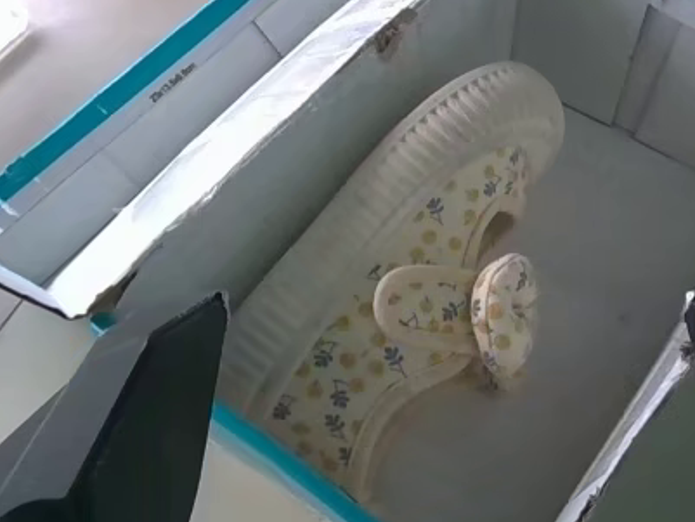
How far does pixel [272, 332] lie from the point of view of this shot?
The depth is 210mm.
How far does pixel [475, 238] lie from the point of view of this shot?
The depth is 222mm.
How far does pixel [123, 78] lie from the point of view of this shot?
The depth is 267mm.
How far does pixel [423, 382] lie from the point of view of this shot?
The depth is 213mm.
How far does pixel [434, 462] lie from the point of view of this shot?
The depth is 230mm.
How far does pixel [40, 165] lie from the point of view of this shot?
The depth is 262mm.
